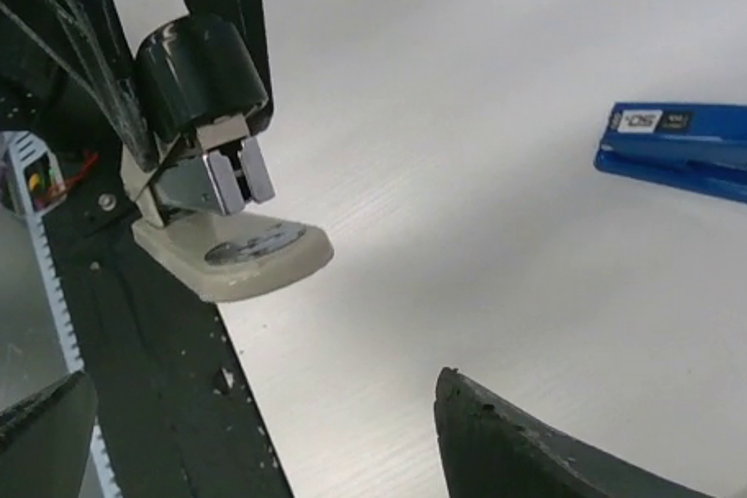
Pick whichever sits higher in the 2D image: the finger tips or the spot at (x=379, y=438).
The finger tips

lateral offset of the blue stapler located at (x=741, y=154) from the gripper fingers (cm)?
Right 23.5 cm

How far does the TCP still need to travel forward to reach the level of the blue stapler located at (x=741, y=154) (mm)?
Approximately 179 mm

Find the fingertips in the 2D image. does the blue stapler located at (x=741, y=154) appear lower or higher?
Higher

